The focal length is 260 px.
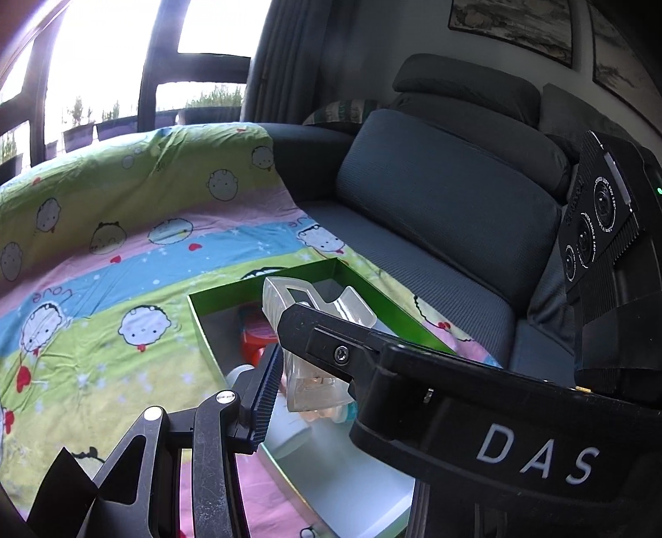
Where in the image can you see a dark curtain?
[286, 57]

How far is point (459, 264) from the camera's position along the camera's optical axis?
1.936 ft

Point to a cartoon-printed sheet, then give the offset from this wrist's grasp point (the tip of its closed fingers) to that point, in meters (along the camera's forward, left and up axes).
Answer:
(123, 231), offset (0.281, 0.440, 0.146)

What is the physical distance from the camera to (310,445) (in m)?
0.200

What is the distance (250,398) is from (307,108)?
133.7 centimetres

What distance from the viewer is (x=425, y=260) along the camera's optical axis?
1.944 feet

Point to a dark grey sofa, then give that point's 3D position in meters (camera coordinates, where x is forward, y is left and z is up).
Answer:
[435,206], at (0.599, -0.276, 0.198)

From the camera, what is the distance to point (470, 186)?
0.561 m

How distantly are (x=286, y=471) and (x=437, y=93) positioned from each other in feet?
3.453

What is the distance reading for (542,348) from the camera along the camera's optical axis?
0.435 meters

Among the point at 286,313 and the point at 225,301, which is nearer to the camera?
the point at 286,313

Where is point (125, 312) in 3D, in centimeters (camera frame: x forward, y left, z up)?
(27.0, 28.2, -4.0)

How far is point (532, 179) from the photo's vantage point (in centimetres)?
52.3

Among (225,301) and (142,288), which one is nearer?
(225,301)

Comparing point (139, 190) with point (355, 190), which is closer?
point (139, 190)

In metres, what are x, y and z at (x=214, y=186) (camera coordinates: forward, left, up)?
(0.522, 0.264, 0.225)

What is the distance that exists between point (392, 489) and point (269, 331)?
20.2 centimetres

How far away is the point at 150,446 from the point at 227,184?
59.6 centimetres

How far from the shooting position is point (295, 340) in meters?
0.091

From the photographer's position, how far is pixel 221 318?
10.63 inches
